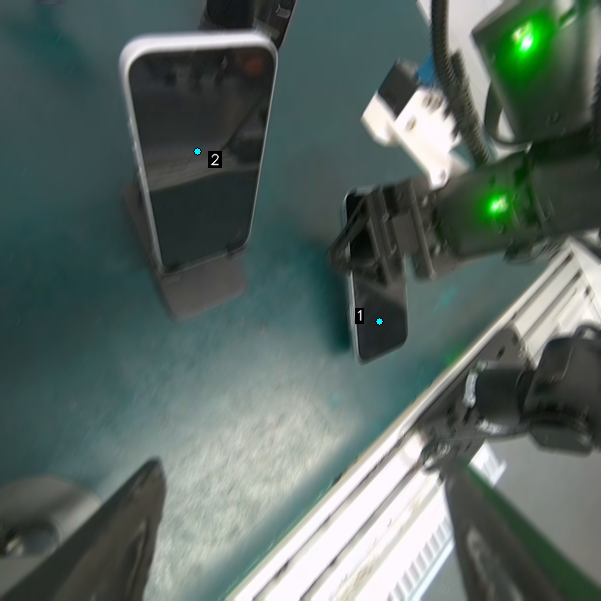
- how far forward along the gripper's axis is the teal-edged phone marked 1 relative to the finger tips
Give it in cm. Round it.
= 22
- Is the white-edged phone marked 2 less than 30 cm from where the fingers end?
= Yep.
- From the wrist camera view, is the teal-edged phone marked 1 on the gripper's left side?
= Nope.
